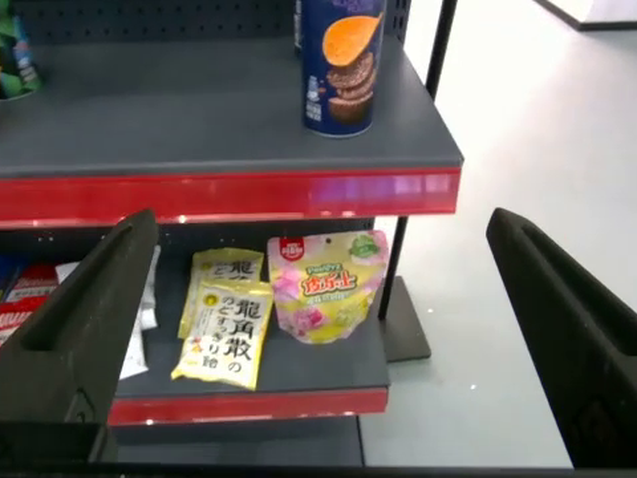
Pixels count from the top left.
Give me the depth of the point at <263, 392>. about 65.4 centimetres
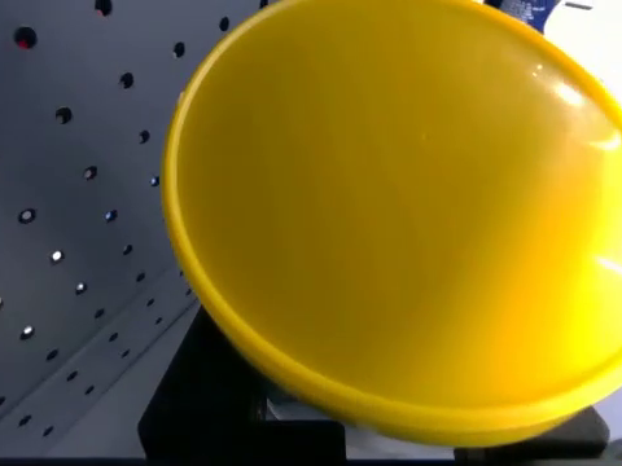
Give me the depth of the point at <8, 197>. about 13.8 centimetres
